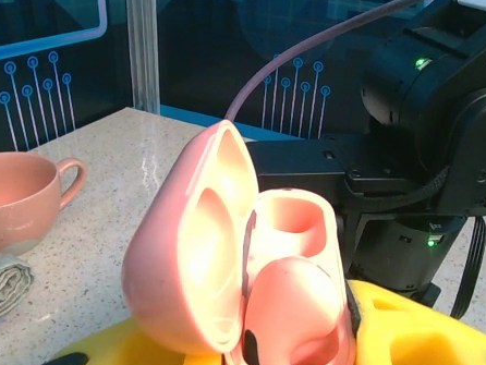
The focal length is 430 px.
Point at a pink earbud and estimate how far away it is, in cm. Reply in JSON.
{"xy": [295, 301], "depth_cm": 6.5}
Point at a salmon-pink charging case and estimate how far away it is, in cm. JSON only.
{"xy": [189, 264], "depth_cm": 5.7}
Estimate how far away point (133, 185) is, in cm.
57.5
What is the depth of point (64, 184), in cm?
55.9
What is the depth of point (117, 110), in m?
0.813
